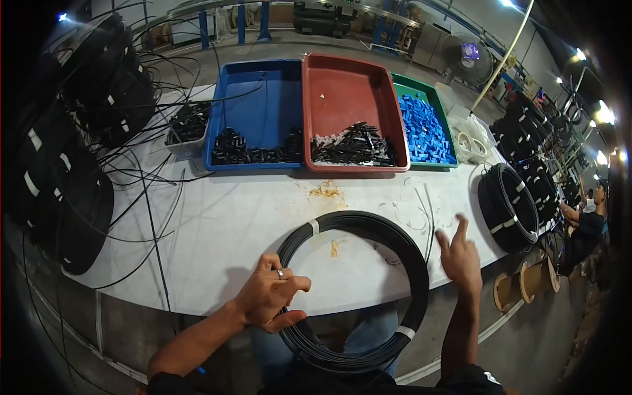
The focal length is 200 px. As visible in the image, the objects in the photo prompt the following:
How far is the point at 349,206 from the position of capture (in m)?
0.430

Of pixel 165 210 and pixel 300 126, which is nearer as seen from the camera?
pixel 165 210

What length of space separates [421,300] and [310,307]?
21.0 centimetres

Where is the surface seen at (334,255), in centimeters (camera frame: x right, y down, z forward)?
(3.8, 10.4, 36.8)

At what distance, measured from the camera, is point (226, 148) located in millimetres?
430

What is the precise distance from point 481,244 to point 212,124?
762 mm

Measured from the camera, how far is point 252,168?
16.70 inches

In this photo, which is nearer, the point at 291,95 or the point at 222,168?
the point at 222,168

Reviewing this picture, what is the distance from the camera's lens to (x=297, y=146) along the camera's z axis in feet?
1.520

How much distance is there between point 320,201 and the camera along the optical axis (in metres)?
0.425

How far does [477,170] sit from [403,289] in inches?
22.38

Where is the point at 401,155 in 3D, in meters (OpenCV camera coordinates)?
(0.222, -0.112, 0.472)

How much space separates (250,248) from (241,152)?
0.220 metres

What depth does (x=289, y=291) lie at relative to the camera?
0.242 meters

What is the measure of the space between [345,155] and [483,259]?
474mm

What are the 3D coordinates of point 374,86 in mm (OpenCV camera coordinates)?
(182, -342, 527)

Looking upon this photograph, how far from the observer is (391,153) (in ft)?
1.622

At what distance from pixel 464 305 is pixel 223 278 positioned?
16.70 inches

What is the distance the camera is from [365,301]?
0.330m

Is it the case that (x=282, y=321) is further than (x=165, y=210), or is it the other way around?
(x=165, y=210)

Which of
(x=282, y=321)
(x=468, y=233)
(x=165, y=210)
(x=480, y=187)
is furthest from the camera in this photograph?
(x=480, y=187)

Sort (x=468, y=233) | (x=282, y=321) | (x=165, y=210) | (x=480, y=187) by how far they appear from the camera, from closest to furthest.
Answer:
(x=282, y=321) < (x=165, y=210) < (x=468, y=233) < (x=480, y=187)

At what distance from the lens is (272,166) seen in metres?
0.431
